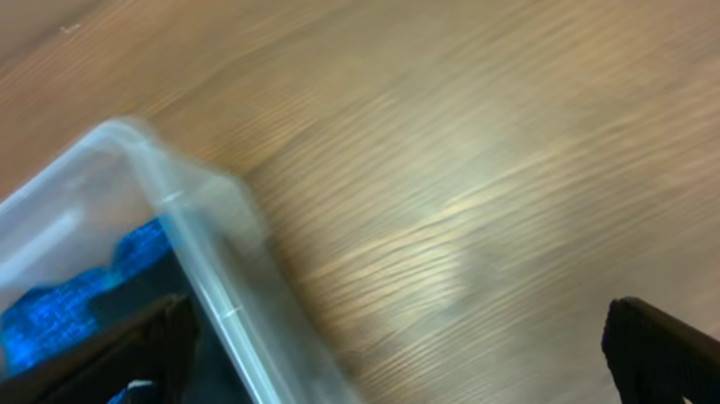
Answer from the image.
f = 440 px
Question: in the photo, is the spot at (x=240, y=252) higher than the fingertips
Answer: yes

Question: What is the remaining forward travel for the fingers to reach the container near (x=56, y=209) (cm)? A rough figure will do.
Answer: approximately 20 cm

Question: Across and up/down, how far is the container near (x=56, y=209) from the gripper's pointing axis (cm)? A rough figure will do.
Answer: left 26 cm; down 10 cm

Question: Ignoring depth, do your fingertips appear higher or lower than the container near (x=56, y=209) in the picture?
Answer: lower

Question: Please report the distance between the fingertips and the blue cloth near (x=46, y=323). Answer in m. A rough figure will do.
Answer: approximately 0.38 m

